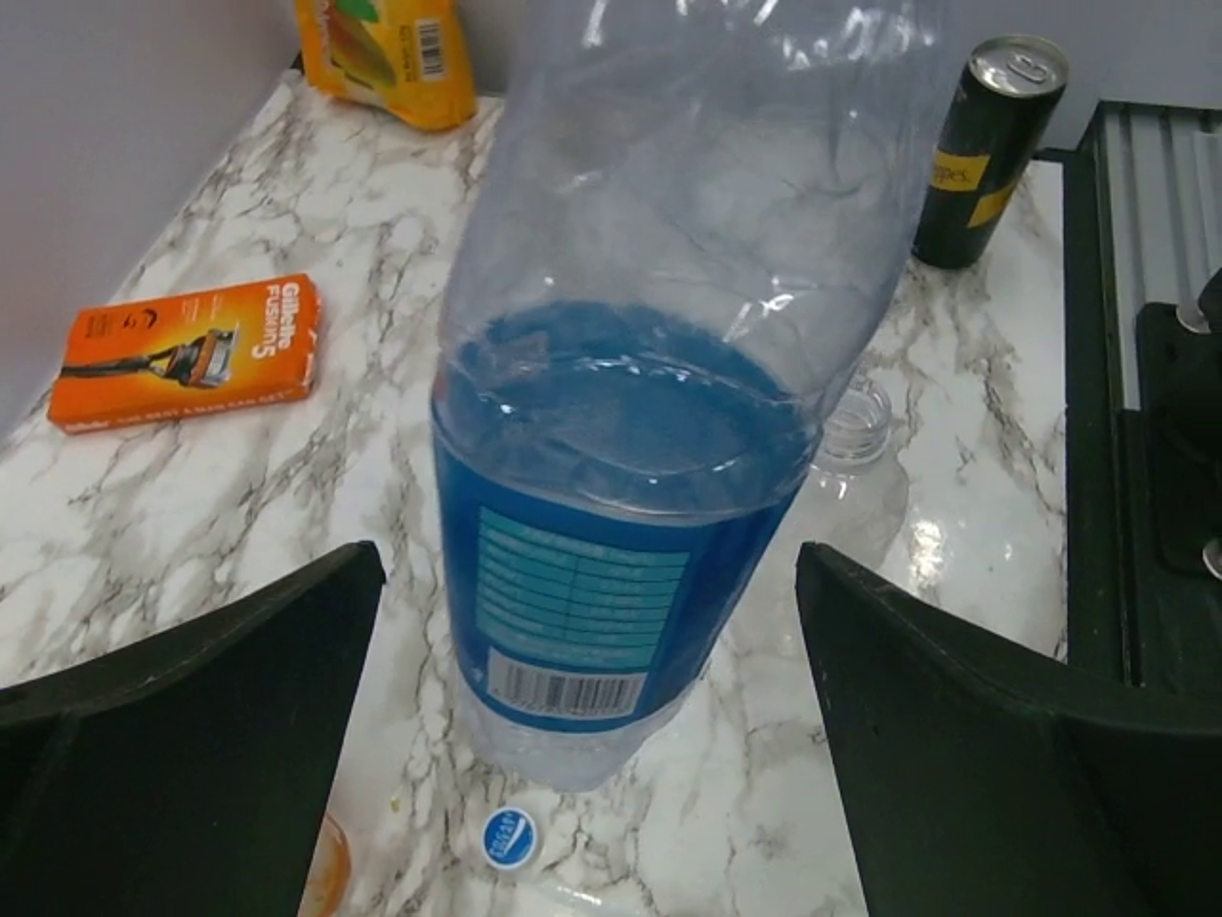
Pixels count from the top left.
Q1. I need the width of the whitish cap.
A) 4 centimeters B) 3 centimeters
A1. B

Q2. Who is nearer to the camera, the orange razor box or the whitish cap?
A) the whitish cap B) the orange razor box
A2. A

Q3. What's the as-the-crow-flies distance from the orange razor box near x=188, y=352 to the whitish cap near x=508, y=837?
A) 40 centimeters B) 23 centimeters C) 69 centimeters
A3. A

